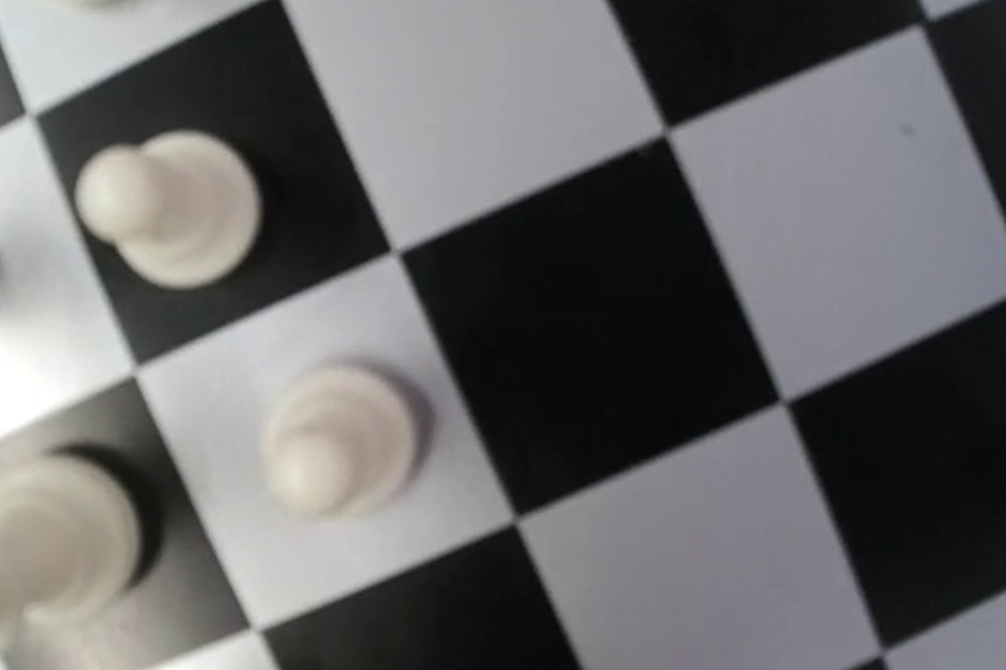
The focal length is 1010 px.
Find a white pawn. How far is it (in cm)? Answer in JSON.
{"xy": [173, 201], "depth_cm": 9.1}
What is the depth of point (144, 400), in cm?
10.9
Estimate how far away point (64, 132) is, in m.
0.11
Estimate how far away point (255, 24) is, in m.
0.11
